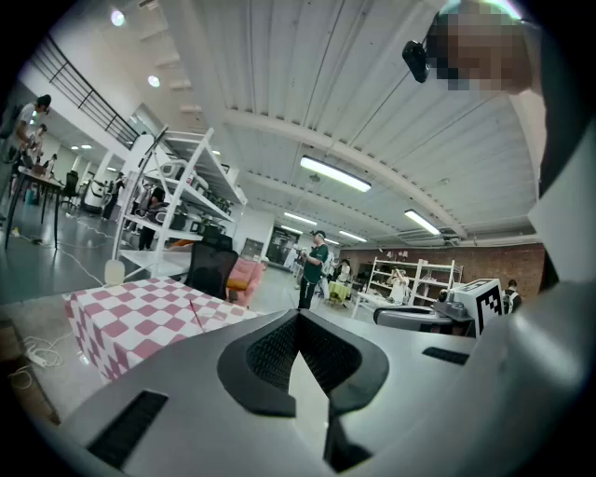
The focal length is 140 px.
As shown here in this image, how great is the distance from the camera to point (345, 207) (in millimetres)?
3737

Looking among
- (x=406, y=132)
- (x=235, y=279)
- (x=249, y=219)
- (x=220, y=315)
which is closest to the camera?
(x=220, y=315)

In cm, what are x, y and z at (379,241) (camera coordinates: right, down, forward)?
(319.1, 10.4, 503.4)

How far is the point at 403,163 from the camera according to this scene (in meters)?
1.66

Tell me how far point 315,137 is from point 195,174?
5.219 feet

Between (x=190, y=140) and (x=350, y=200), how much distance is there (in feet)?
10.96

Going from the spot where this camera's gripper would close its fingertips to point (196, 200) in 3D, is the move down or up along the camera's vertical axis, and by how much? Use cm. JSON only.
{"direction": "up", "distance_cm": 51.5}

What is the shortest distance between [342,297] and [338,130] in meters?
3.82

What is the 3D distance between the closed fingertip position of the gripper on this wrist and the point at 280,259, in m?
4.98

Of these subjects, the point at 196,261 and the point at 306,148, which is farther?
the point at 306,148

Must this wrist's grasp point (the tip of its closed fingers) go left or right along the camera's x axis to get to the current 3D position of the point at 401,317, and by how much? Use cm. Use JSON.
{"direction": "right", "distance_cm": 12.4}

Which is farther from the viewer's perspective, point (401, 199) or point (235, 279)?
point (401, 199)

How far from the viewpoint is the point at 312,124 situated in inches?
63.18

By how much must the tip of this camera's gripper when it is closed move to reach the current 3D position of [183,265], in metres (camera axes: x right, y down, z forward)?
(-1.313, 0.256, 1.237)

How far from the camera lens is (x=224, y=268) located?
1452 millimetres

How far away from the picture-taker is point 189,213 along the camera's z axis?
144.4cm

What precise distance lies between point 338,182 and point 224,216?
226.3 cm

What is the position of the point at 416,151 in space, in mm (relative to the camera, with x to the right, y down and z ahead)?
(1579, -1165, 1350)

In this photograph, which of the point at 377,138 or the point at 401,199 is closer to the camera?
the point at 377,138

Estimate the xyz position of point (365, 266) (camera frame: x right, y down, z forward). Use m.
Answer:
(2.763, 1.134, 5.344)

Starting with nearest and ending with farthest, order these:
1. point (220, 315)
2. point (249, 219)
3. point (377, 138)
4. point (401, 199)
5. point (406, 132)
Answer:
point (220, 315), point (406, 132), point (377, 138), point (401, 199), point (249, 219)

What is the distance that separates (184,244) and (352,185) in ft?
10.15

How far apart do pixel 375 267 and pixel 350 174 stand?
4.17 metres

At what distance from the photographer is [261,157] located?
270.4 cm

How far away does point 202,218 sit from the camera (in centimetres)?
177.0

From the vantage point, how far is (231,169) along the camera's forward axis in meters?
2.89

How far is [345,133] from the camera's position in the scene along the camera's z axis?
5.213ft
